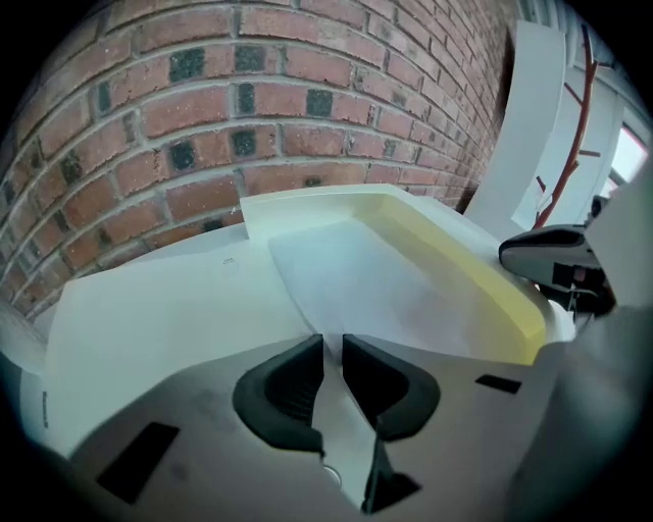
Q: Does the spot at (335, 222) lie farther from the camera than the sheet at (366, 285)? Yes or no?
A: yes
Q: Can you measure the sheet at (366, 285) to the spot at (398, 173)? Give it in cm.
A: 34.8cm
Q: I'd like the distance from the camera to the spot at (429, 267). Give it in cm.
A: 15.6cm
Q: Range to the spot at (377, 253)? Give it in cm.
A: 17.2cm
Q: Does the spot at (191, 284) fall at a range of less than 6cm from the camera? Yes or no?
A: no
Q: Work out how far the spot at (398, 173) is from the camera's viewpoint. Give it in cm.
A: 34.5cm
